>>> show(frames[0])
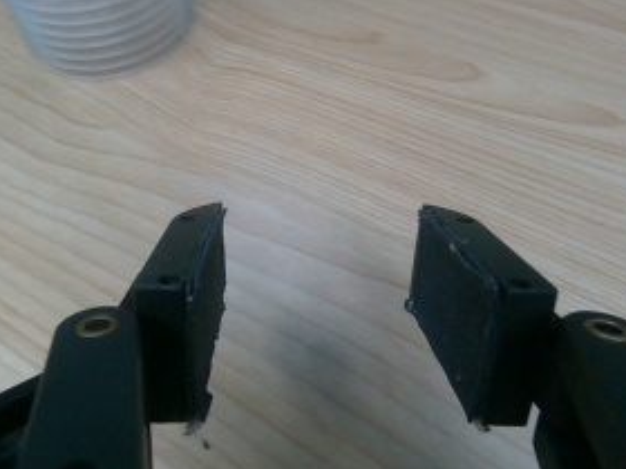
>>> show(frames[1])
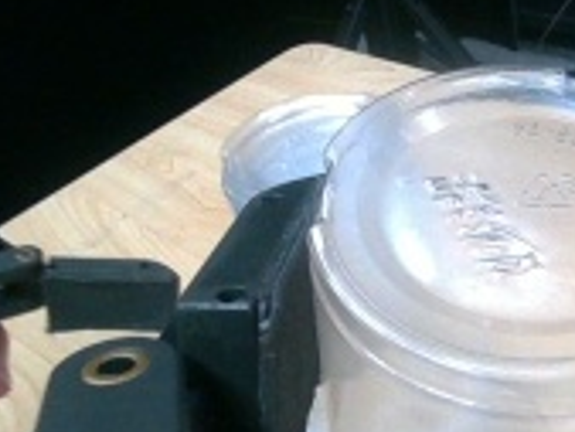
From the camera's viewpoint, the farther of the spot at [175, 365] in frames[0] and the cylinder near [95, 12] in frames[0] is the cylinder near [95, 12] in frames[0].
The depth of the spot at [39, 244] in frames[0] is 143 mm.
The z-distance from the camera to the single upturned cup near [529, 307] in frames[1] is 71 mm.
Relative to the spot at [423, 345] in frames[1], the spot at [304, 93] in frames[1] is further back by 545 mm.
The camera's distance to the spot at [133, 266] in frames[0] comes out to 141 mm.
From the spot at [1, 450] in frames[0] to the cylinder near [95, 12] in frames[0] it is 148 mm.
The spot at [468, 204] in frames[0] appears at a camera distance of 158 mm.
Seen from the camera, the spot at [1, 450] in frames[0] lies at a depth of 59 mm.
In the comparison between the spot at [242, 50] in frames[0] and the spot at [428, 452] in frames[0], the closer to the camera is the spot at [428, 452] in frames[0].
